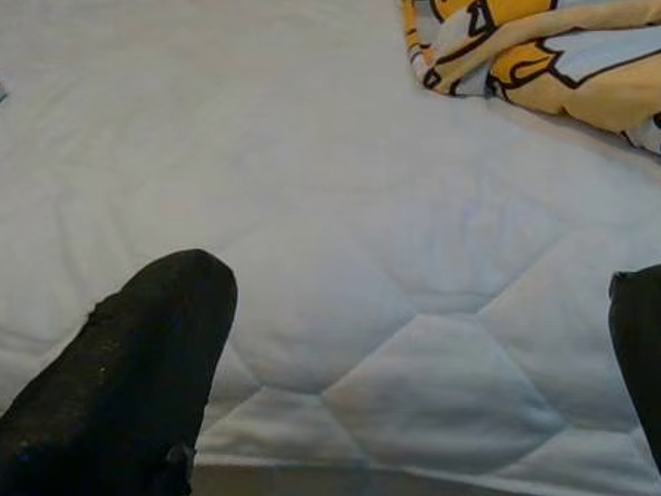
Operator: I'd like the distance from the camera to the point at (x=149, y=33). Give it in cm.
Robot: 74.1 centimeters
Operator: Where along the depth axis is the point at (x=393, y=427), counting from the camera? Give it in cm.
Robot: 38.1 centimeters
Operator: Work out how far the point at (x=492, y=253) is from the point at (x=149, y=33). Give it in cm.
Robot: 55.1 centimeters
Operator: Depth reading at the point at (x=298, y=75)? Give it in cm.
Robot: 59.1 centimeters
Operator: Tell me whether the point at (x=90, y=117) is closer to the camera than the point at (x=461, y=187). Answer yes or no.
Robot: no
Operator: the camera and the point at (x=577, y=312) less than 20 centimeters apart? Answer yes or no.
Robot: no
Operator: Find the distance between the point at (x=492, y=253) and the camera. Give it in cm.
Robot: 38.1 centimeters
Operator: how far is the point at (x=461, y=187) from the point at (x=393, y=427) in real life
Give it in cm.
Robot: 17.0 centimeters
